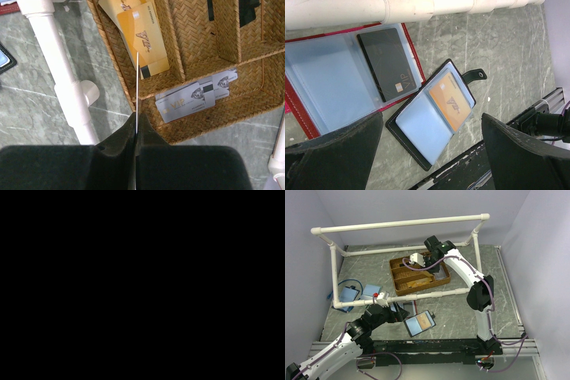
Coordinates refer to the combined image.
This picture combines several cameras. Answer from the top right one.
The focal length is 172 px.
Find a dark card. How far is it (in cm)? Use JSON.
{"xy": [386, 63], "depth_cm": 21.7}
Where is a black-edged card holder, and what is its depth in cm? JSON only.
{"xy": [421, 126], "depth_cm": 24.6}
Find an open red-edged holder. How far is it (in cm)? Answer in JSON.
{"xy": [330, 83], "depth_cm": 17.8}
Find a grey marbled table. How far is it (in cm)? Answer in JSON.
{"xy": [508, 47], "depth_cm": 43.0}
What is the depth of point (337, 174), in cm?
8.3
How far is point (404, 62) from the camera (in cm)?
23.3
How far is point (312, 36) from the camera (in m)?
0.171
